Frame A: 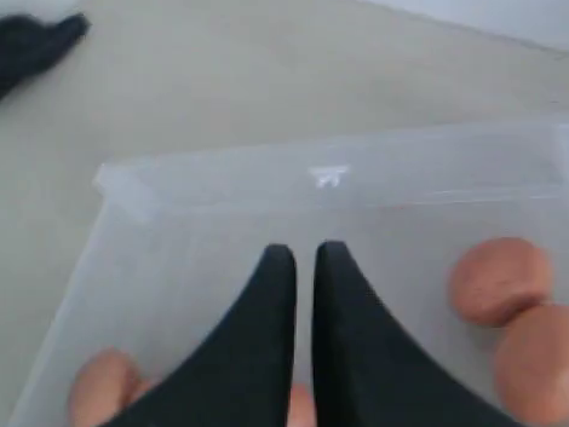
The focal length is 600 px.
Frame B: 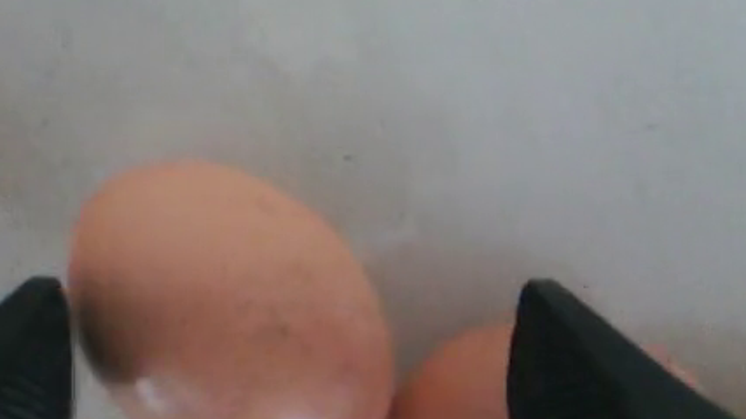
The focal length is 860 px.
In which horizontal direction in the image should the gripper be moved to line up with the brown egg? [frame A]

right

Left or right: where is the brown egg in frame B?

left

